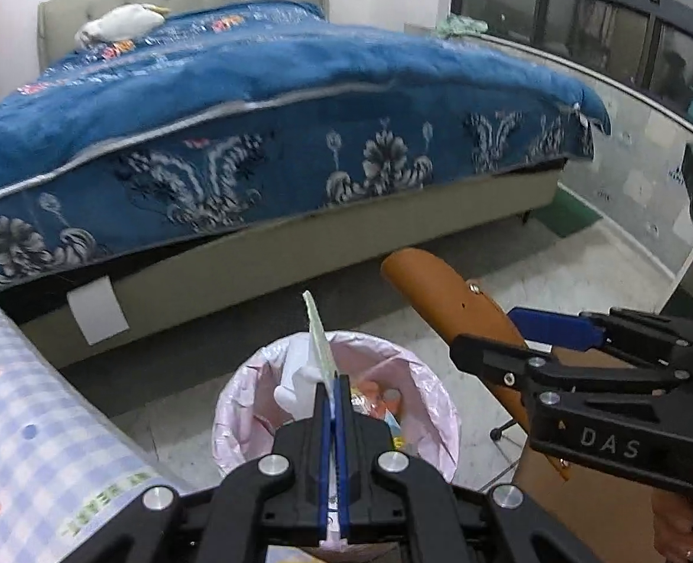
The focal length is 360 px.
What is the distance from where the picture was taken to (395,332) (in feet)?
2.727

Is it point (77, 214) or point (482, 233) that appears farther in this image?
point (482, 233)

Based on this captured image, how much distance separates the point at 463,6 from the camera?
1.749 meters

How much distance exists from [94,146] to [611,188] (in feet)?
5.964

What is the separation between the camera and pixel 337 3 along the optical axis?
2043 millimetres

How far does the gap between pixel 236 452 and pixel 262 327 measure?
48.9 centimetres

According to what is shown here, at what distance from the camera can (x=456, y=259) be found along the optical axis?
105.1 centimetres

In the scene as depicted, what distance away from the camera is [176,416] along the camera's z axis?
628mm

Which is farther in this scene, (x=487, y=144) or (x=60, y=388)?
(x=487, y=144)

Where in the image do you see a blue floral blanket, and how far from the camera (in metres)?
[236, 102], 0.409 metres

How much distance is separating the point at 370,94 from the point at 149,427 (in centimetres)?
71.7

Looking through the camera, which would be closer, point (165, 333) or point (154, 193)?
point (154, 193)

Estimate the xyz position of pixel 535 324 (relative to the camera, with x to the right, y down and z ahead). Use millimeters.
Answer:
(105, 22, 182)

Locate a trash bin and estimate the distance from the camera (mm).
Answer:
(236,427), 368 mm

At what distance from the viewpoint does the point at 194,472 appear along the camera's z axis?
548 millimetres

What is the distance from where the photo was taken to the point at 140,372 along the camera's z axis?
0.689 m

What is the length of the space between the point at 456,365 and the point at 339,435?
88 millimetres

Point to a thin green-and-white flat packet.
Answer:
(317, 333)

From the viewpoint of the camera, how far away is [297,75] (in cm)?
43.5

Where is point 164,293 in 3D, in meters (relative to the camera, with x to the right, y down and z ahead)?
(-0.306, 0.016, 0.561)
